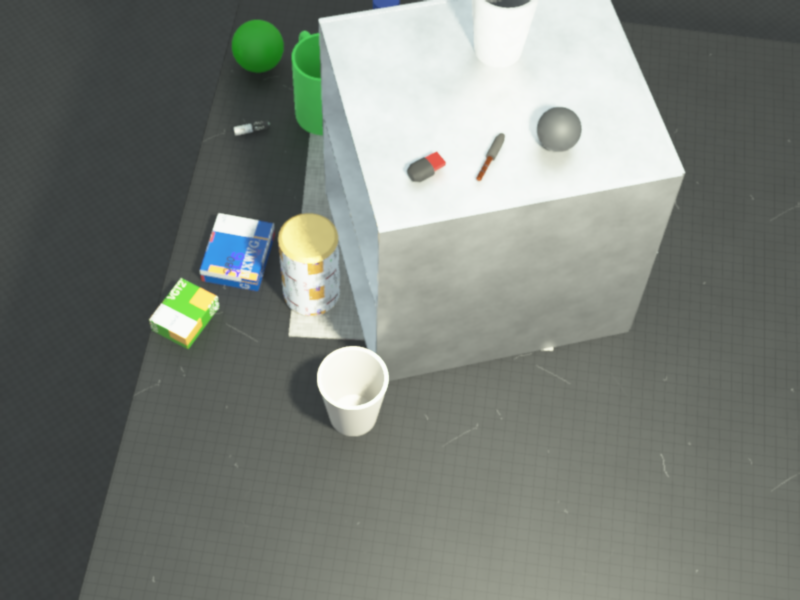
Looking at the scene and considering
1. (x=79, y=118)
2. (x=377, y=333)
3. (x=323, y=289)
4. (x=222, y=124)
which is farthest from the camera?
(x=79, y=118)

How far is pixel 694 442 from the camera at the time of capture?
59.38 inches

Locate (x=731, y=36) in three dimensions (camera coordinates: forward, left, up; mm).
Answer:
(1821, -447, 355)

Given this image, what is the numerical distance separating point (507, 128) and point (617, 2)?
5.041 ft

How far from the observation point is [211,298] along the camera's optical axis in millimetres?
1558

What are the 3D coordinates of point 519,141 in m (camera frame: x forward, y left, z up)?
(1.331, -0.118, 0.156)

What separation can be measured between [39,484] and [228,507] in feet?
2.768

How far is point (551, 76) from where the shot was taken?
1.374 meters

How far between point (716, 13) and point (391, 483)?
1.646 meters

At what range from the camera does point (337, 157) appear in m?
1.503

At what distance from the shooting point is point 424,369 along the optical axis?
5.030ft

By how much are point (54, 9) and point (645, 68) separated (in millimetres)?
1411

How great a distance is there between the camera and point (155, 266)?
95.01 inches

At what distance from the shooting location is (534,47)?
1.394 m

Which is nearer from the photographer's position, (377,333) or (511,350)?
(377,333)

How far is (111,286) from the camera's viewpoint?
2389 millimetres

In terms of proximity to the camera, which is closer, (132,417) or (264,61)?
(132,417)
